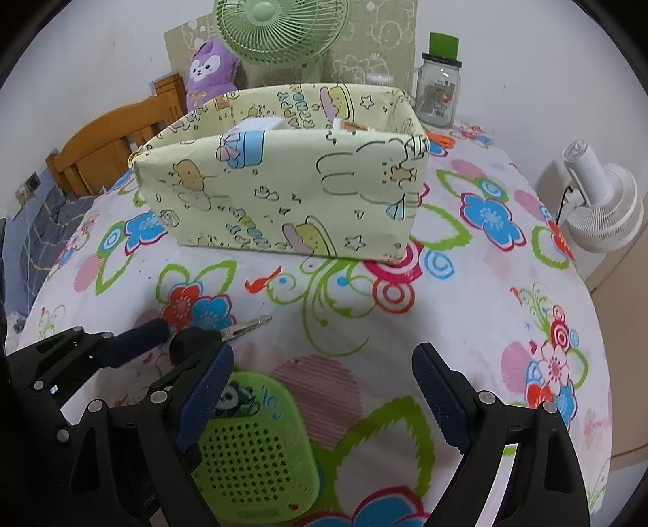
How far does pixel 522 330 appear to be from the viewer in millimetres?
139

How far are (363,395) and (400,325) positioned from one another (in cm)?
5.1

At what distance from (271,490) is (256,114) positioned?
318mm

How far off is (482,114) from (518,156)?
0.165 meters

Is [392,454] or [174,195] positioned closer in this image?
[392,454]

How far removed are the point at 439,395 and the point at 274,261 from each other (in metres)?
0.145

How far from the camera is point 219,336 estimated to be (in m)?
0.149

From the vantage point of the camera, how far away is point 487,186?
0.244 metres

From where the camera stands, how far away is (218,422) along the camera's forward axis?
0.373ft

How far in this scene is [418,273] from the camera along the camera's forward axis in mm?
174

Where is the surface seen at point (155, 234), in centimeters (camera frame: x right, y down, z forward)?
(-17.7, -4.6, 21.9)

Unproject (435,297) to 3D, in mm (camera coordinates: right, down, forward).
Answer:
(79, 14, 162)

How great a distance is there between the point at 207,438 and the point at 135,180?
0.419 metres

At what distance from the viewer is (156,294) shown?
0.175m

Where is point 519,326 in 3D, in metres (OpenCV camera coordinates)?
(0.148, 0.036, 0.141)

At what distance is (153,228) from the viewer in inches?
8.89

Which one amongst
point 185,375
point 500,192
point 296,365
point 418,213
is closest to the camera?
point 185,375

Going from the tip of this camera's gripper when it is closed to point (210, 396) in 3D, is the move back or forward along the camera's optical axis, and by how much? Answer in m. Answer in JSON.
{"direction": "back", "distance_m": 0.048}

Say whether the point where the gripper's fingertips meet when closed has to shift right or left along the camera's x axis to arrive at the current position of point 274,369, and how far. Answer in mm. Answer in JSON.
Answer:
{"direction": "left", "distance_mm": 30}

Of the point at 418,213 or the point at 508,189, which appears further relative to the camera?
the point at 508,189

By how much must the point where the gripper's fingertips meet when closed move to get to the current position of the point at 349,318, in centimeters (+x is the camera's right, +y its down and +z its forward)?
(1.6, -1.1, 2.8)

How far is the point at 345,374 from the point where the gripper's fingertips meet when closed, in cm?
2.4

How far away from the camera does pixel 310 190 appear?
0.131 metres

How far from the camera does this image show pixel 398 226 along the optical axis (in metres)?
0.144

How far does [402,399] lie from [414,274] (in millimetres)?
90

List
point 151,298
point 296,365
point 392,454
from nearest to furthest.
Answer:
1. point 392,454
2. point 296,365
3. point 151,298

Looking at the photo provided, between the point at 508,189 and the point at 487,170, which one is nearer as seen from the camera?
the point at 508,189
